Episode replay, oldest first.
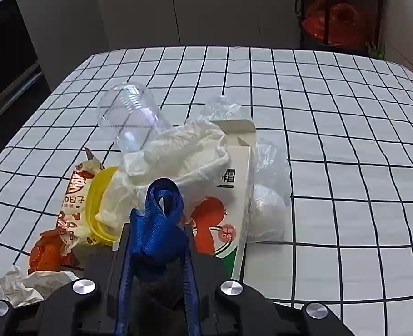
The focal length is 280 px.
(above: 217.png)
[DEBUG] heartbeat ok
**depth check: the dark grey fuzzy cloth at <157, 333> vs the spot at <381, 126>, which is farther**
spot at <381, 126>

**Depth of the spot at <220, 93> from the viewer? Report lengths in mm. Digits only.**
374

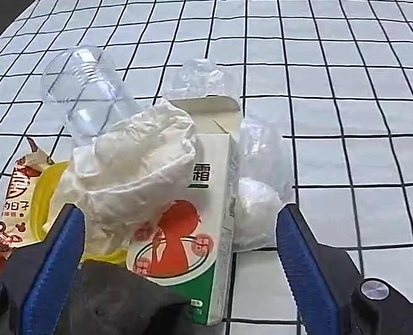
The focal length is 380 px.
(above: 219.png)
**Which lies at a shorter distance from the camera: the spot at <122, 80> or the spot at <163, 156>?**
spot at <163, 156>

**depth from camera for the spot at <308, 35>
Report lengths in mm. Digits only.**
378

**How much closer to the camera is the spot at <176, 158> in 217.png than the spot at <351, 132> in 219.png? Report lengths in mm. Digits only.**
114

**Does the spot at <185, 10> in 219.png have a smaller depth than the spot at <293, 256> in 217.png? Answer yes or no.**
No.

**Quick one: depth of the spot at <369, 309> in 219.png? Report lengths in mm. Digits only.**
74

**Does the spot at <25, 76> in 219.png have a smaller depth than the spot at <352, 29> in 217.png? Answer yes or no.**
Yes.

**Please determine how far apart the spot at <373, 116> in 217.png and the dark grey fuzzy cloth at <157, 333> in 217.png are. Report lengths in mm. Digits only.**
354

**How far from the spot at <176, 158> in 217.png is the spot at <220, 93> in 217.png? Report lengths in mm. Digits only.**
229

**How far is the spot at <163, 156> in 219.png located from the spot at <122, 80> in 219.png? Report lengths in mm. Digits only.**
201

